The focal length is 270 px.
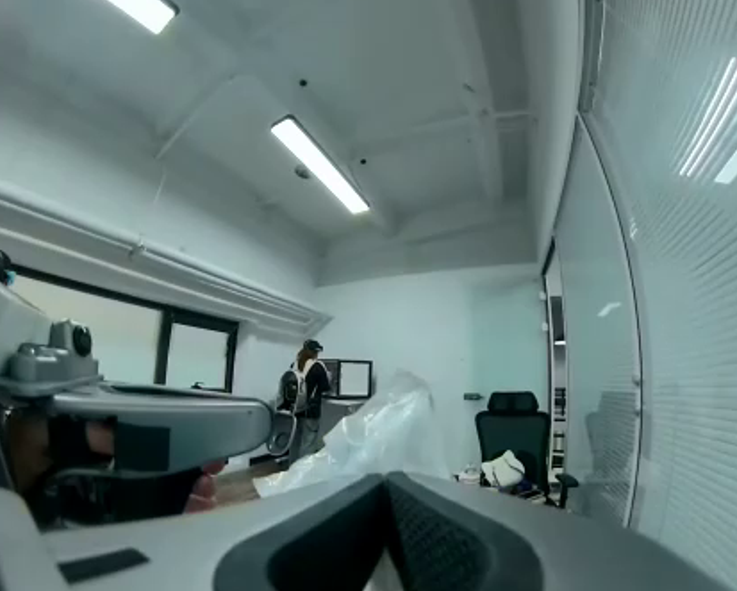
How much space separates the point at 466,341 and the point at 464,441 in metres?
1.11

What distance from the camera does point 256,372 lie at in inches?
125.91

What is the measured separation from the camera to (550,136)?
1.57m

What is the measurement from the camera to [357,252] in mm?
4016

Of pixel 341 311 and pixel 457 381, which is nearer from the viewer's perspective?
pixel 457 381

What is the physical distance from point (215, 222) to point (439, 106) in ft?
8.55

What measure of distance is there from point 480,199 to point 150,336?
4.22 meters

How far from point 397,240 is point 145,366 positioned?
11.181 ft

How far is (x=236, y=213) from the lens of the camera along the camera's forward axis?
3091mm

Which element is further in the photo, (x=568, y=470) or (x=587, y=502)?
(x=568, y=470)

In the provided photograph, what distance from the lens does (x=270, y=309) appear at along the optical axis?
340.7cm

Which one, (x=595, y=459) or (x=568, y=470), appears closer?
(x=595, y=459)

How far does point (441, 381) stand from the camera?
2.86m

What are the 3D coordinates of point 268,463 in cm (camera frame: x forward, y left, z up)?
(292.3, 131.8, -210.6)

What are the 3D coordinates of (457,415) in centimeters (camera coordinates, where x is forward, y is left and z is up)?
(264.9, -98.1, -129.4)

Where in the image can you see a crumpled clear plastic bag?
(372, 416)

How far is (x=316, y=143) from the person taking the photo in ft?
6.57

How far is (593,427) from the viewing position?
972mm
